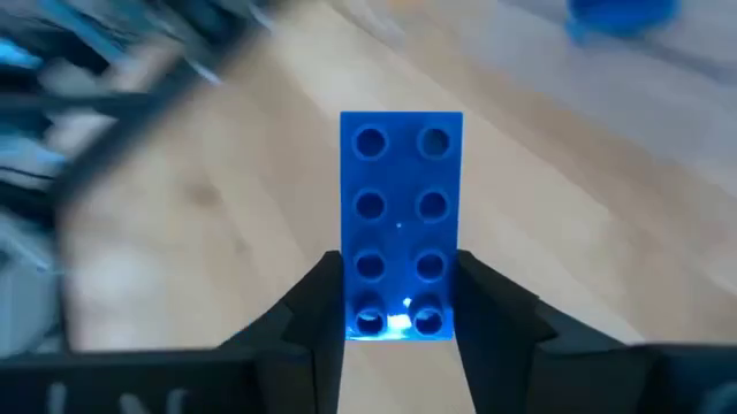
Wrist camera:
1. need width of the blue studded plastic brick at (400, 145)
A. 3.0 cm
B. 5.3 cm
A
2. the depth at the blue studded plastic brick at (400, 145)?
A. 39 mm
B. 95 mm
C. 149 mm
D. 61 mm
B
